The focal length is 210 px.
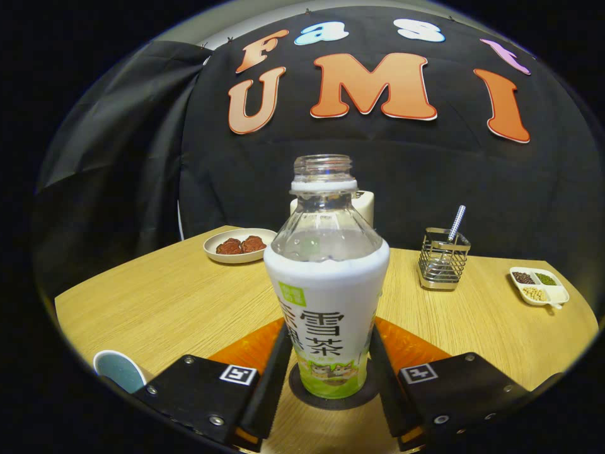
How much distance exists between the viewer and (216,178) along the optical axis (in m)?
0.772

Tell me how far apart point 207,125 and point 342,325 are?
3.184 ft

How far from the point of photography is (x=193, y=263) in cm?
41.7

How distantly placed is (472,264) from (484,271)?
0.112ft

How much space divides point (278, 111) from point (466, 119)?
535 mm

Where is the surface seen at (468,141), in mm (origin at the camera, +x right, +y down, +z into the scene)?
(378, -242, 328)

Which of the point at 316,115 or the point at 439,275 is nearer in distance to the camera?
the point at 439,275

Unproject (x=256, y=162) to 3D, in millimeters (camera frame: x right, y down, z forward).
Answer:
(-156, -242, 647)

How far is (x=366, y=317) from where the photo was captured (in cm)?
9.0

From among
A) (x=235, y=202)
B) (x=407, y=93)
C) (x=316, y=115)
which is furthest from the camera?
(x=235, y=202)

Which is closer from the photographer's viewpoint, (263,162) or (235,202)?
(263,162)

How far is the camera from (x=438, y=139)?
1.203ft

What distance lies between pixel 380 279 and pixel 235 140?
2.509 feet

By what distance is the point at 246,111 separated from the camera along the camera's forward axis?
61.6 cm

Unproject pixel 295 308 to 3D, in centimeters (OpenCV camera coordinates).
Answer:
(-0.4, 4.2, 8.7)

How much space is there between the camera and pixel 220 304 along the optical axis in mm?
283

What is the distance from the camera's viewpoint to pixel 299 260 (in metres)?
0.080

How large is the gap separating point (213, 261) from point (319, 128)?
1.532 feet

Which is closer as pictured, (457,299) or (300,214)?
(300,214)

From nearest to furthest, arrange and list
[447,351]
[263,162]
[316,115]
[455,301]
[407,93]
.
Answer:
[447,351]
[455,301]
[407,93]
[316,115]
[263,162]

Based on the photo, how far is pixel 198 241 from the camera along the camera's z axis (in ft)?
1.833

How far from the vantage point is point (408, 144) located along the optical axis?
40.7 centimetres
